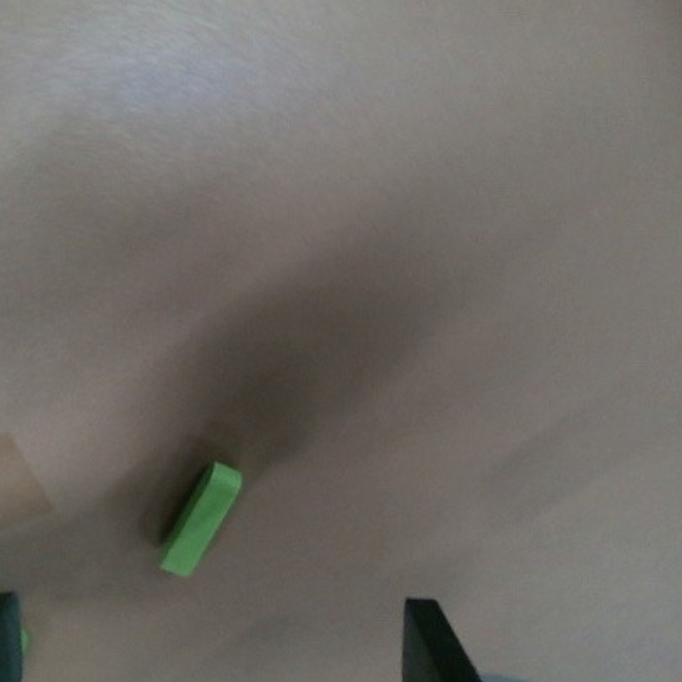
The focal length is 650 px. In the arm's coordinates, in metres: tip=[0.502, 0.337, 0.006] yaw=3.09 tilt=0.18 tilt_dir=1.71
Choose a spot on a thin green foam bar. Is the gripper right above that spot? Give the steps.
Thin green foam bar: at (201, 516)
Where the gripper would land: (218, 579)
Offset right in the picture ≈ -0.003 m
Offset up in the picture ≈ 0.024 m
Picture right, in the arm's axes = (cos(yaw), sin(yaw)) = (cos(3.09), sin(3.09)) = (-0.999, 0.052)
Picture up, in the arm's axes = (-sin(yaw), cos(yaw)) = (-0.052, -0.999)
Move = offset right × picture right + offset up × picture up = -0.003 × (-0.999, 0.052) + 0.024 × (-0.052, -0.999) = (0.002, -0.024) m
New position = tip + move = (0.502, 0.337) + (0.002, -0.024) = (0.504, 0.313) m
Distance to move = √(0.002² + (-0.024)²) = 0.024 m
Lined up (within 0.02 m)? 0.024 ≥ 0.02, so no
